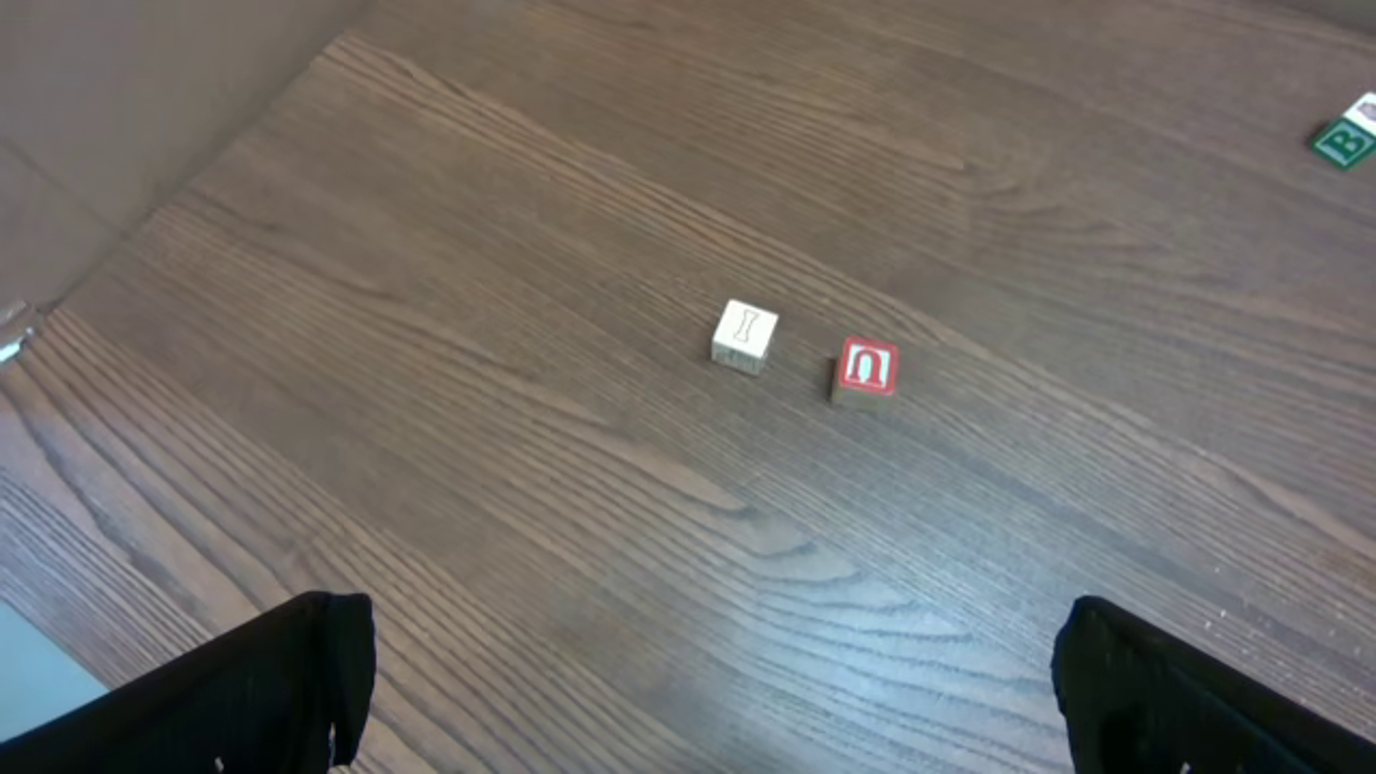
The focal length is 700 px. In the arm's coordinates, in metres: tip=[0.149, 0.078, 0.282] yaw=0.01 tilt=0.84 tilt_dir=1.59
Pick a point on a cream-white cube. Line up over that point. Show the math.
Cream-white cube: pixel (747, 323)
Where the gripper would land: (691, 659)
Gap right in the picture ≈ 0.031 m
Gap up in the picture ≈ 0.180 m
Picture right, in the arm's axes = (cos(yaw), sin(yaw)) = (cos(0.01), sin(0.01)) = (1.000, 0.010)
Picture up, in the arm's axes = (-sin(yaw), cos(yaw)) = (-0.010, 1.000)
Move = gap right × picture right + gap up × picture up = 0.031 × (1.000, 0.010) + 0.180 × (-0.010, 1.000) = (0.029, 0.180) m
New position = tip + move = (0.149, 0.078) + (0.029, 0.180) = (0.178, 0.258) m
Length of the move = √(0.029² + 0.180²) = 0.182 m
Lined up before the move (within 0.02 m)? 0.182 ≥ 0.02, so no
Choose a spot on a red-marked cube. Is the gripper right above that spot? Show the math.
Red-marked cube: pixel (867, 364)
Where the gripper would land: (691, 659)
Gap right in the picture ≈ 0.097 m
Gap up in the picture ≈ 0.153 m
Picture right, in the arm's axes = (cos(yaw), sin(yaw)) = (cos(0.01), sin(0.01)) = (1.000, 0.010)
Picture up, in the arm's axes = (-sin(yaw), cos(yaw)) = (-0.010, 1.000)
Move = gap right × picture right + gap up × picture up = 0.097 × (1.000, 0.010) + 0.153 × (-0.010, 1.000) = (0.095, 0.154) m
New position = tip + move = (0.149, 0.078) + (0.095, 0.154) = (0.244, 0.232) m
Length of the move = √(0.095² + 0.154²) = 0.181 m
Lined up (within 0.02 m)? 0.181 ≥ 0.02, so no
